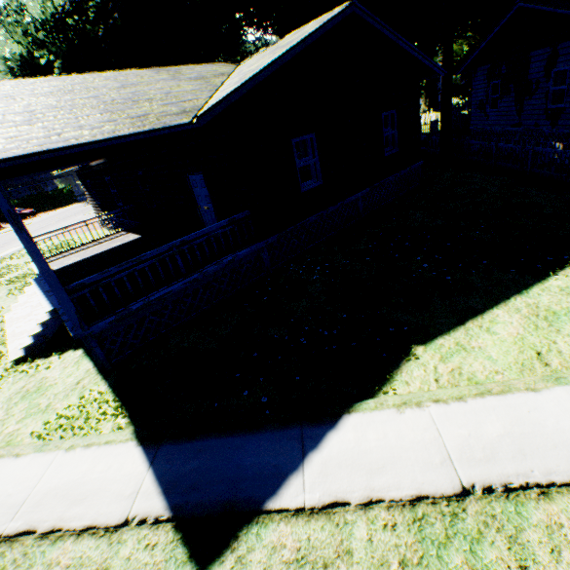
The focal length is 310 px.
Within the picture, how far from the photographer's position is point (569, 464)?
3.45 metres

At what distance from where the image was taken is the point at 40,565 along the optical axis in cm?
368

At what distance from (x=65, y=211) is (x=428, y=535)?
51.2 metres

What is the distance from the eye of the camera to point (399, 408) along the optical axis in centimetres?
448

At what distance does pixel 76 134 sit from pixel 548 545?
8.50 metres

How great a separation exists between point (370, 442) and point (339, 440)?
405 millimetres

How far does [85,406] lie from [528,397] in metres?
7.40

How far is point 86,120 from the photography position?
6251 mm

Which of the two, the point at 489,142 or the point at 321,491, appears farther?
the point at 489,142

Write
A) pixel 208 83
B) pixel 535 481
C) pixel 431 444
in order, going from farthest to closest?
pixel 208 83 → pixel 431 444 → pixel 535 481

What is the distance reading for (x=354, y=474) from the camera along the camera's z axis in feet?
12.6

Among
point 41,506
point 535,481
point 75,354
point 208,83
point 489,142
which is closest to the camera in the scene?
point 535,481

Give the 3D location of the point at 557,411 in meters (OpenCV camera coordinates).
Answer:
(3.41, 1.58, 3.97)

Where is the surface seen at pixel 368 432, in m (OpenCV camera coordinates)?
(1.13, 1.98, 4.27)

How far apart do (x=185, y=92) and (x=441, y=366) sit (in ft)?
29.9

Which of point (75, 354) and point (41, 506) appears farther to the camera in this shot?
point (75, 354)

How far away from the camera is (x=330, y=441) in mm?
4262

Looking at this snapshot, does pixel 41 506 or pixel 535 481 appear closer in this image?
pixel 535 481

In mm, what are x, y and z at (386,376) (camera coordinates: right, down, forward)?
(1658, 1494, 5166)

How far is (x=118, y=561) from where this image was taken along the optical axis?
11.6 feet

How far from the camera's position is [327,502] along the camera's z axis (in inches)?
143

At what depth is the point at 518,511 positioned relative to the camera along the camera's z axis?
3182 mm

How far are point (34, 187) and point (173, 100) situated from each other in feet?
264
